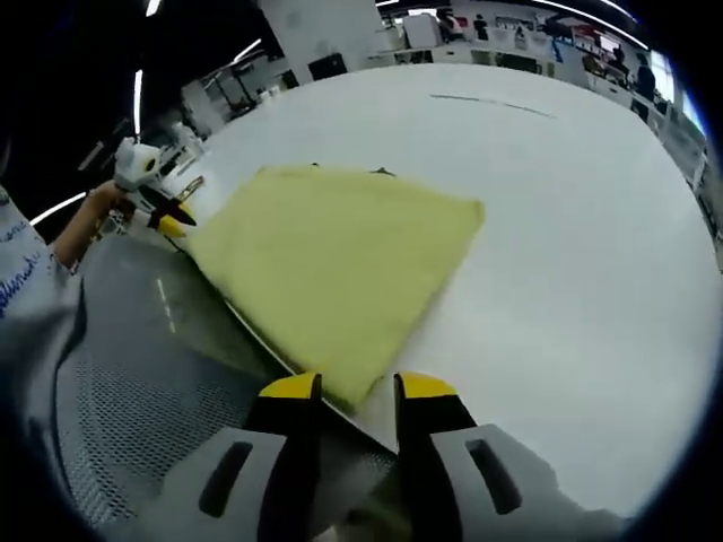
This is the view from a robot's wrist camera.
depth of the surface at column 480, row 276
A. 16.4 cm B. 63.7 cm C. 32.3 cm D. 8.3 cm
A.
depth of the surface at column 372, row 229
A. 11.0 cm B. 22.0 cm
B.
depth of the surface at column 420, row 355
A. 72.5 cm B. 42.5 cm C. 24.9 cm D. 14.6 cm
D.
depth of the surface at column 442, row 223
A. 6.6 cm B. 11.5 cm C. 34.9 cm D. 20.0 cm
D.
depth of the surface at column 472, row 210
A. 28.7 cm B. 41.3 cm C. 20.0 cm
C.
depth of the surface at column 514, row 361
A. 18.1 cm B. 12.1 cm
B.
